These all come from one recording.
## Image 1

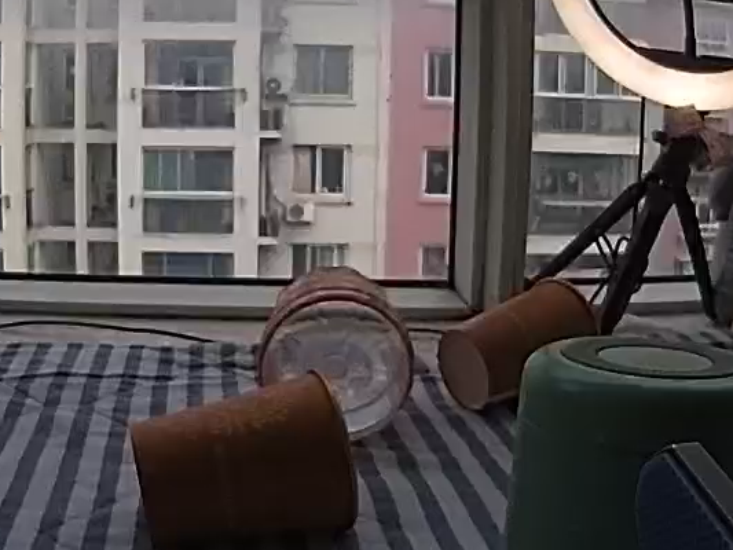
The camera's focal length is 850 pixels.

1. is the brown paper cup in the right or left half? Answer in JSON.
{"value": "left"}
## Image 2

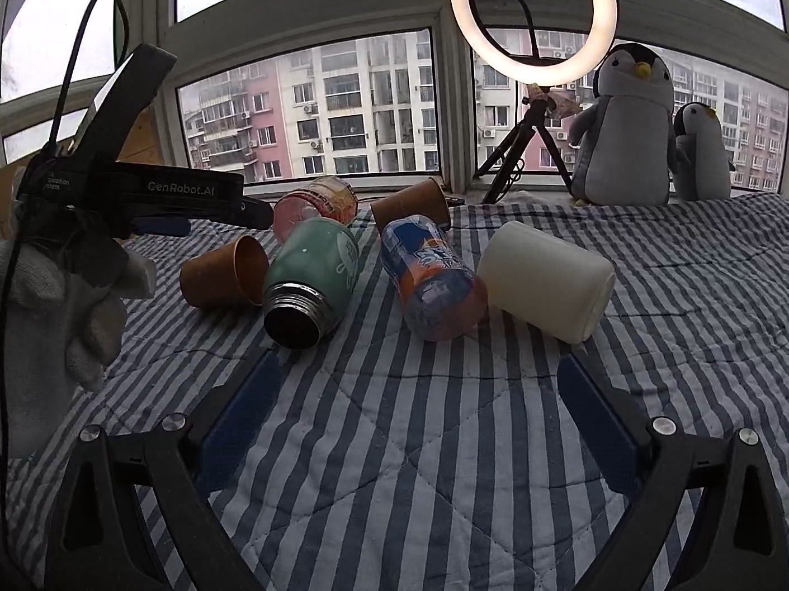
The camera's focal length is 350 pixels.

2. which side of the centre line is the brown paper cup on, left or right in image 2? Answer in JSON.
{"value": "left"}
